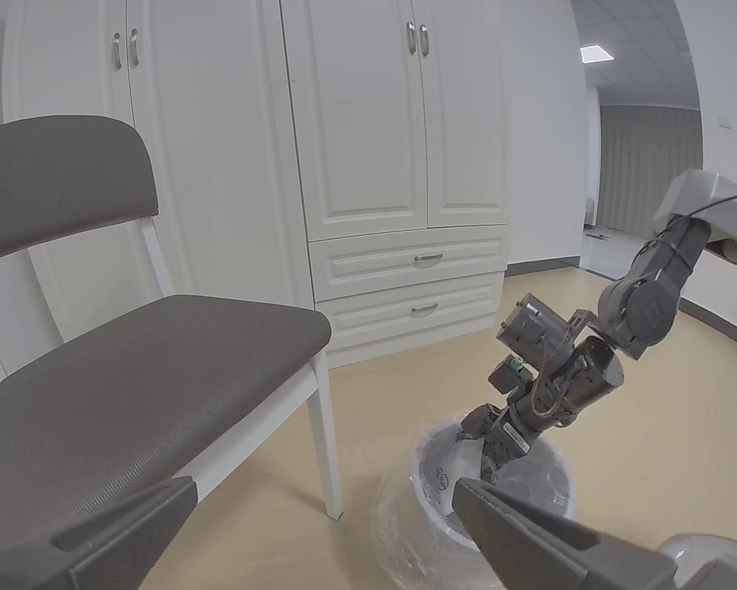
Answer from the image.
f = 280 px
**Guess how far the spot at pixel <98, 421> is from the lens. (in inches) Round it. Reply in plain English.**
From the viewpoint of this photo, the spot at pixel <98, 421> is 6 inches away.

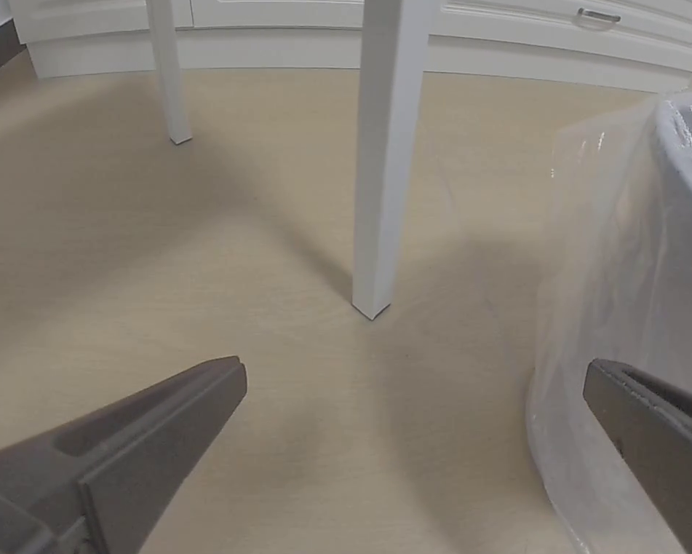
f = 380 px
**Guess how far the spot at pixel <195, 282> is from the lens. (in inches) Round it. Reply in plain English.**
From the viewpoint of this photo, the spot at pixel <195, 282> is 14 inches away.

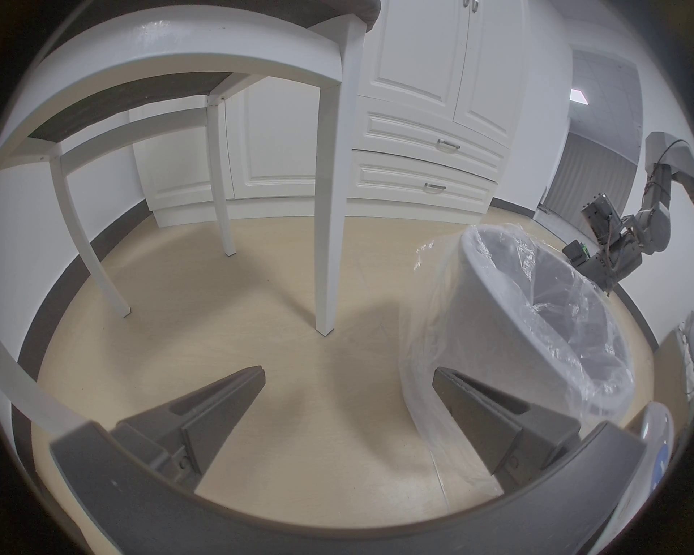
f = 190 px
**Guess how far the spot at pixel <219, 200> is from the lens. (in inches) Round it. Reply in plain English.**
From the viewpoint of this photo, the spot at pixel <219, 200> is 15 inches away.

